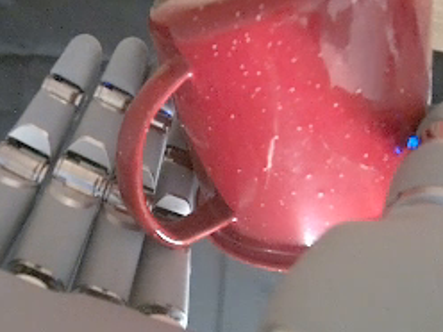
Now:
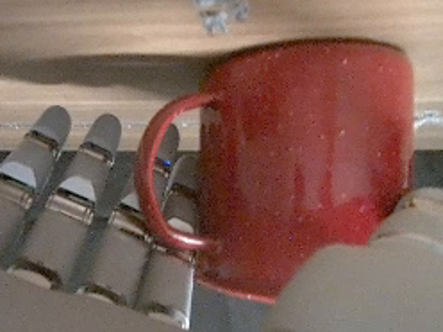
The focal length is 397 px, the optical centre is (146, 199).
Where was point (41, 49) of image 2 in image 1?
out of view
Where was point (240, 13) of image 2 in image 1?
out of view
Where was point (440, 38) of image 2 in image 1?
out of view
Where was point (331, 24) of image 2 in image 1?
out of view
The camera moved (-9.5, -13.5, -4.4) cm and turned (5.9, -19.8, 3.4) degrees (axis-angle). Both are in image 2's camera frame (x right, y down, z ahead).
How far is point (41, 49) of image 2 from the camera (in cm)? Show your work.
In image 1: out of view, so can't triangulate
Estimated depth: about 14.0 cm
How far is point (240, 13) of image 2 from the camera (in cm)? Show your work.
In image 1: out of view, so can't triangulate
Estimated depth: about 10.9 cm
